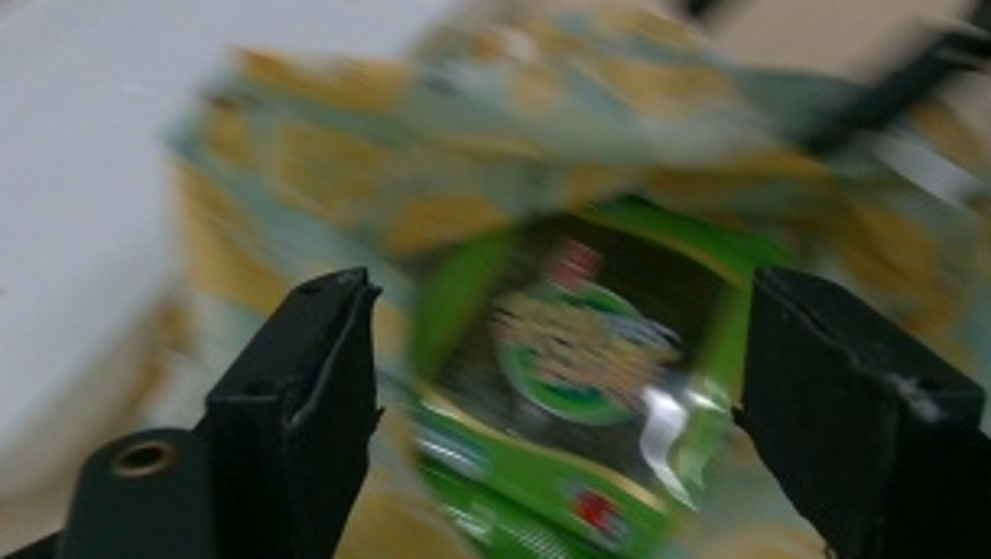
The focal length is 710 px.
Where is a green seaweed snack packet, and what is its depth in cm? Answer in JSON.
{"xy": [579, 310], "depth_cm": 23.8}
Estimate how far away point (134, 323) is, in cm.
21.2
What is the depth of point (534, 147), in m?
0.200
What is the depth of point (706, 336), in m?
0.236
